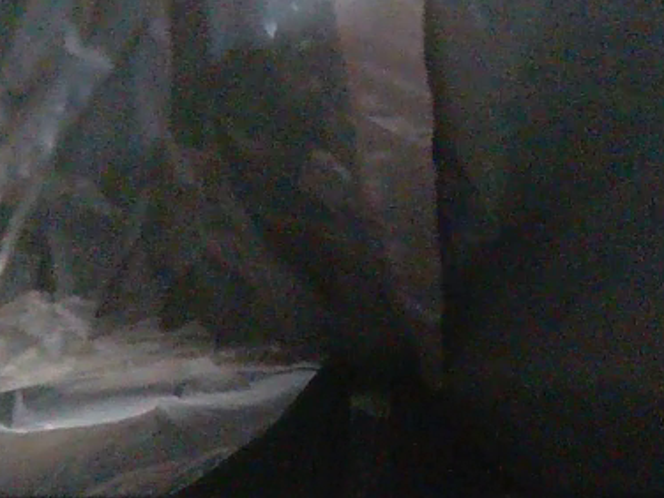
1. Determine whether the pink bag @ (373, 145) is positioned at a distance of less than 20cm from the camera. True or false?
True
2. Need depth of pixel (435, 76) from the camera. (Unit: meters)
It's about 0.117m away.
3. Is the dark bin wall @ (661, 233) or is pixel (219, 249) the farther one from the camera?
Pixel (219, 249) is further.
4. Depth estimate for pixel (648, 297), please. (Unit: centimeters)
Around 10.8cm.
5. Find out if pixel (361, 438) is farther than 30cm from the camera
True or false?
False
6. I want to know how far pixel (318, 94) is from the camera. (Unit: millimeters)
Pixel (318, 94) sits about 120mm away.
